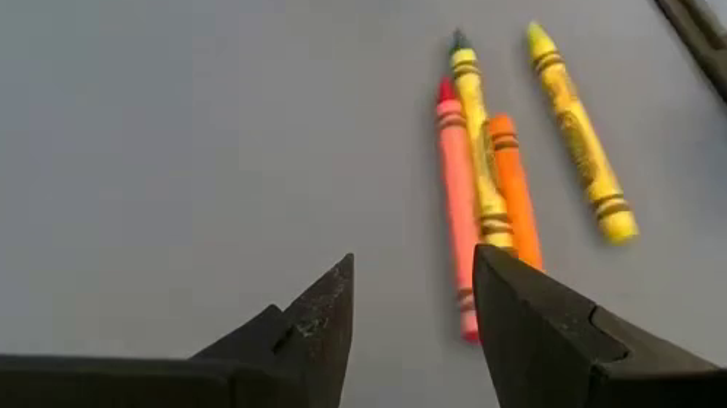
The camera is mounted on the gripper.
How far does the camera sit from point (x=197, y=341), in cm? Say it as you would aloud.

Thirteen centimetres.

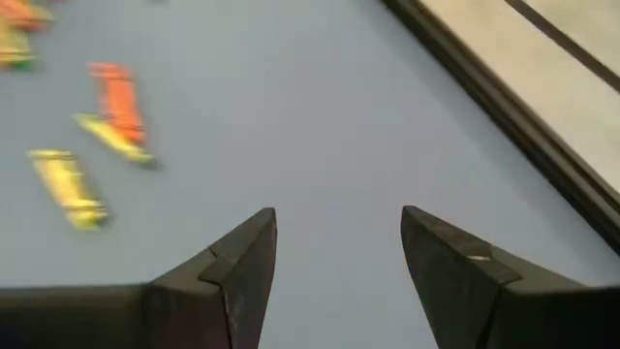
How far does the camera sit from point (x=77, y=103), in cm? Say it as you would aloud.

Thirty centimetres.

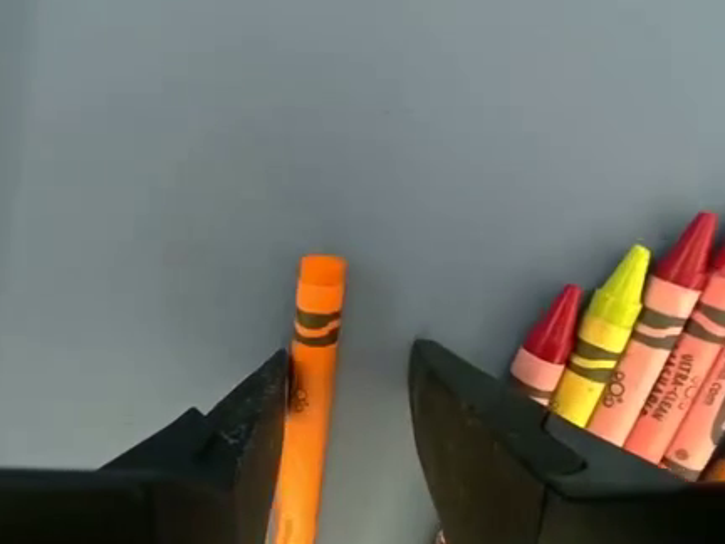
How far does the camera sit from point (x=163, y=455), in cm? Say it as you would aloud.

Six centimetres.

